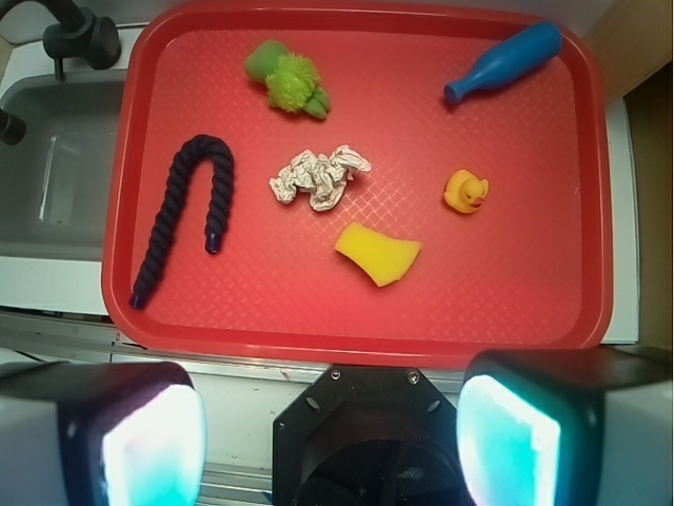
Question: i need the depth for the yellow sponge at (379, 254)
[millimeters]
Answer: approx. 270 millimeters

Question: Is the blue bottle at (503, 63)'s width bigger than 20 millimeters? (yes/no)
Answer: yes

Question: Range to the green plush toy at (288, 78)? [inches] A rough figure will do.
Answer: approx. 11 inches

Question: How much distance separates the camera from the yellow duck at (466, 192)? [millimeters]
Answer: approx. 274 millimeters

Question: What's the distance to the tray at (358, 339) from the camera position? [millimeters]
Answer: approx. 280 millimeters

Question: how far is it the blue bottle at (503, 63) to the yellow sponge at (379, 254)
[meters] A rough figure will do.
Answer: approx. 0.19 meters

